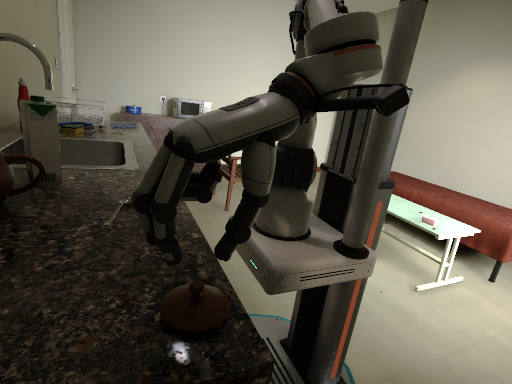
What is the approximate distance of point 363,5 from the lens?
4305mm

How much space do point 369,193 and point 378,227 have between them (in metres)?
0.201

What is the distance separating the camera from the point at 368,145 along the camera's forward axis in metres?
0.659

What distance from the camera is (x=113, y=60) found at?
379.5 cm

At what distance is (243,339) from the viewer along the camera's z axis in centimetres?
33.5

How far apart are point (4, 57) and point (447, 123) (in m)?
4.167

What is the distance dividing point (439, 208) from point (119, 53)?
4167 millimetres

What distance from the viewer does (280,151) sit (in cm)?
72.7

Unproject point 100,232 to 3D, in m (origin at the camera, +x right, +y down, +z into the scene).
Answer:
(-0.281, 0.073, 0.527)

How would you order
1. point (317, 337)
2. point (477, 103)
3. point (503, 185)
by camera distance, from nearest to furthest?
point (317, 337) → point (503, 185) → point (477, 103)

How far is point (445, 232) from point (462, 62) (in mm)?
2501

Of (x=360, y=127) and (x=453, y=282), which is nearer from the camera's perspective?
(x=360, y=127)

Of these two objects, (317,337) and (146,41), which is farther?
(146,41)

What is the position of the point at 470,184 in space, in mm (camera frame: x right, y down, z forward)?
(2466, -86, 3352)

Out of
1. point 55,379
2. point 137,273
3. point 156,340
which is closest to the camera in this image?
point 55,379

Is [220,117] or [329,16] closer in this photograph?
[220,117]

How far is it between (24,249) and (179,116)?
3757 mm

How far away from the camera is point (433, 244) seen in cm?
300.5

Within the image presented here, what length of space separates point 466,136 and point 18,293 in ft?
13.620

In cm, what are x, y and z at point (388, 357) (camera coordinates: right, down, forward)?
(68.6, 85.7, 150.9)

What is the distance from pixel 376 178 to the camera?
666 mm

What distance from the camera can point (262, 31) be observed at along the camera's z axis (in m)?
4.444

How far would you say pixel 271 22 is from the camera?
175.37 inches
